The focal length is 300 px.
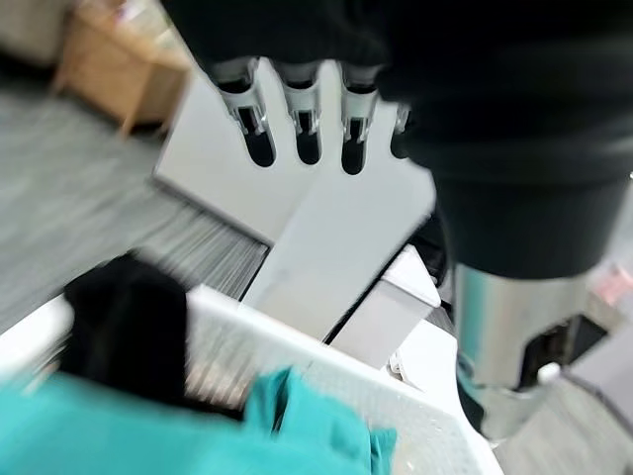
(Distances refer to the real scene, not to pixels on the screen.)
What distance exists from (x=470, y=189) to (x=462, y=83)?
0.089 ft

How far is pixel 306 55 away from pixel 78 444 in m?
0.204

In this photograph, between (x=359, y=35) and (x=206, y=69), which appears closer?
(x=359, y=35)

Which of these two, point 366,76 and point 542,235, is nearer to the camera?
point 542,235

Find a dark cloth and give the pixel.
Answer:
(127,328)

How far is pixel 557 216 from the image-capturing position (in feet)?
0.238

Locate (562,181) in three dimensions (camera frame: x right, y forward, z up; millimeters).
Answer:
(53, 67, 14)

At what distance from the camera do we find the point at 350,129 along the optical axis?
163mm

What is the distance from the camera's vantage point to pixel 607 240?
0.260 ft

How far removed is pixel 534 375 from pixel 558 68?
0.308ft

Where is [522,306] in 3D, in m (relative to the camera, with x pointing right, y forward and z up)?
(0.059, 0.089, -0.018)

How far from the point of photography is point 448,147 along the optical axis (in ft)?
0.233

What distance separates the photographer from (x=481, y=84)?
0.061 meters

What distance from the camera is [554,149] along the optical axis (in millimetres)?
62

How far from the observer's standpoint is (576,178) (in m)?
0.066

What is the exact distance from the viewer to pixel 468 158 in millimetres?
72

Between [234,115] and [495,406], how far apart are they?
17.3 cm

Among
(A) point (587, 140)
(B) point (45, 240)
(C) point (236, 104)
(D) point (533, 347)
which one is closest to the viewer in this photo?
(A) point (587, 140)
